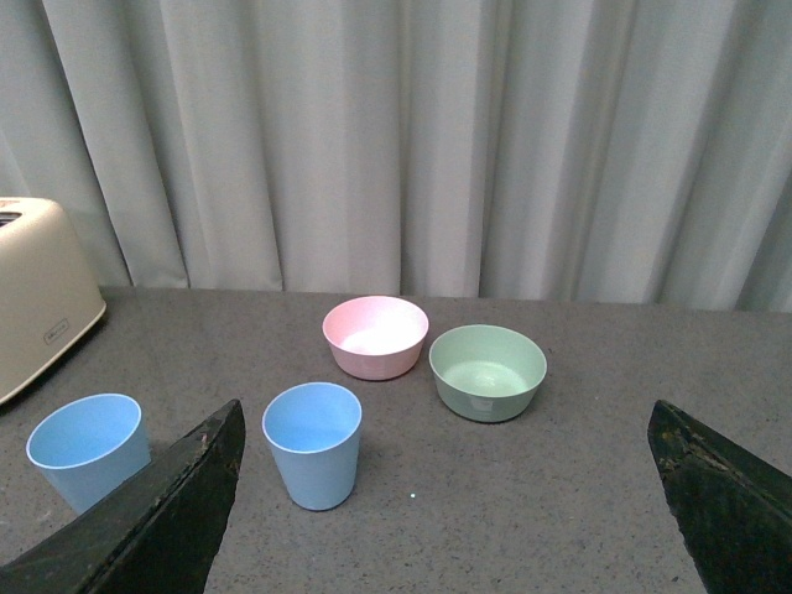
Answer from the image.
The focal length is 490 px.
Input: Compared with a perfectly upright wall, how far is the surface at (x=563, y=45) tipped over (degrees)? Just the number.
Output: 3
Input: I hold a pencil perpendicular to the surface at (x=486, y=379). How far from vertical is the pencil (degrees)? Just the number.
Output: 8
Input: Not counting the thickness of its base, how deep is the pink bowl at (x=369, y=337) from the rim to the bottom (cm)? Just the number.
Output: 5
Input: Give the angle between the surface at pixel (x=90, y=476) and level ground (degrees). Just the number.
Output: 81
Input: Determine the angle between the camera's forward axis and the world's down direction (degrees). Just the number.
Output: 61
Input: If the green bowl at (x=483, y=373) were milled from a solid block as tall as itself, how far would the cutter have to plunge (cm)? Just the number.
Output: 4
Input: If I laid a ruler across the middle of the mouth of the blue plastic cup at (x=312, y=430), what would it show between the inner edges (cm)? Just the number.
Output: 7
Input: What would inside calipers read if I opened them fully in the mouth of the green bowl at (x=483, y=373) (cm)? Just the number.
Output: 11
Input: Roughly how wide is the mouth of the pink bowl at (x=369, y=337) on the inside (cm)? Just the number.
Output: 12
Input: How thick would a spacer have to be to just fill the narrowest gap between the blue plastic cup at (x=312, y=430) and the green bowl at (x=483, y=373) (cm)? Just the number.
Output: 10
